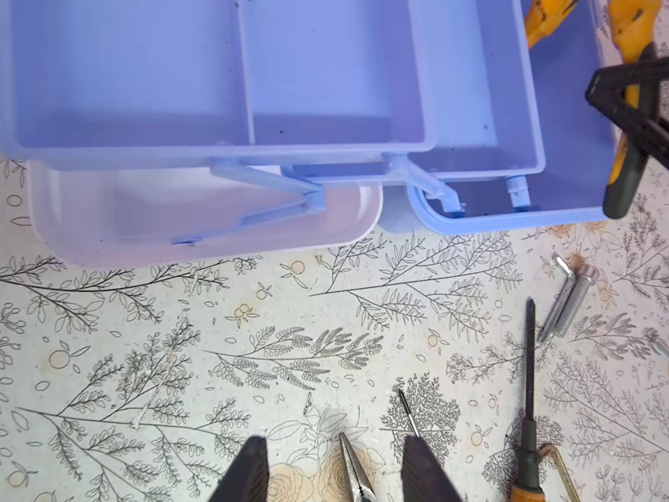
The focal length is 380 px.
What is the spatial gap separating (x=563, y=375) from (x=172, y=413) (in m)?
0.287

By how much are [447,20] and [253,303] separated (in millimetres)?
184

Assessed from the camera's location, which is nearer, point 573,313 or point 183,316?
point 183,316

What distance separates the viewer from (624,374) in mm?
326

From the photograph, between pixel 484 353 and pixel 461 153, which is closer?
pixel 461 153

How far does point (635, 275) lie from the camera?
34.0 cm

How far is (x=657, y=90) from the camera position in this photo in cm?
18.6

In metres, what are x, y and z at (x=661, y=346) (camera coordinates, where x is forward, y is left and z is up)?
(0.339, -0.289, -0.078)

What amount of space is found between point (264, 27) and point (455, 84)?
0.107 m

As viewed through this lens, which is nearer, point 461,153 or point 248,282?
point 461,153

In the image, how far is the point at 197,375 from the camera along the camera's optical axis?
0.223 meters

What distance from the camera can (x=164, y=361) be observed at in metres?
0.219

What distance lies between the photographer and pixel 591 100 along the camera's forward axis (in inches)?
8.04

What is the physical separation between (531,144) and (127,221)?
0.219 metres

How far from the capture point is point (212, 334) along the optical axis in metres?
0.228

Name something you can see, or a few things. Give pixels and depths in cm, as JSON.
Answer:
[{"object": "blue box", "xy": [136, 27], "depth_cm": 11.9}]

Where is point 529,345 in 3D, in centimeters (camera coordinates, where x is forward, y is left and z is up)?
(29.3, -14.9, -6.7)

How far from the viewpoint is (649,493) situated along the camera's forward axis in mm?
323
